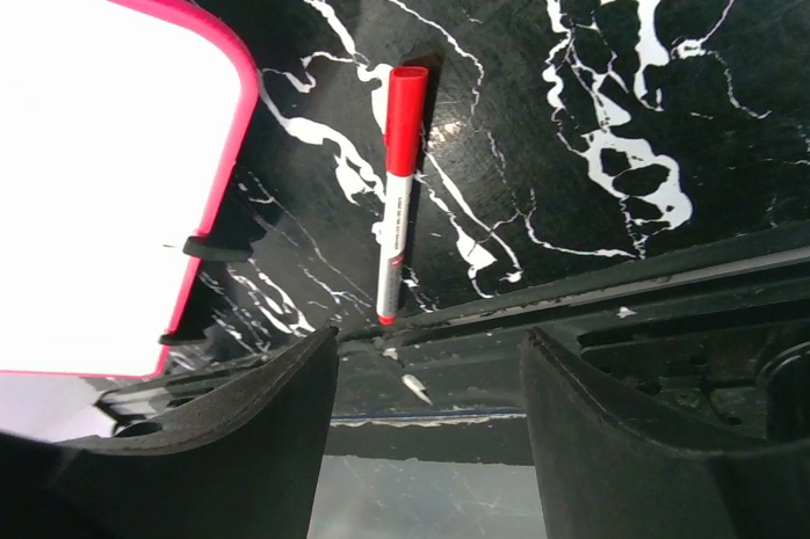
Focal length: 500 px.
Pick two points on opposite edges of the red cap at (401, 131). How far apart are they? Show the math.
Actual size ≈ 3.9 cm
Opposite edges: (396, 174), (410, 66)
Size in pixels = √((410 - 396)² + (174 - 66)²) = 109 px
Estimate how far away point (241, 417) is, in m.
0.080
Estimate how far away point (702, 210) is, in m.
0.161
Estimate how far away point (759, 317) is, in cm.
17.6
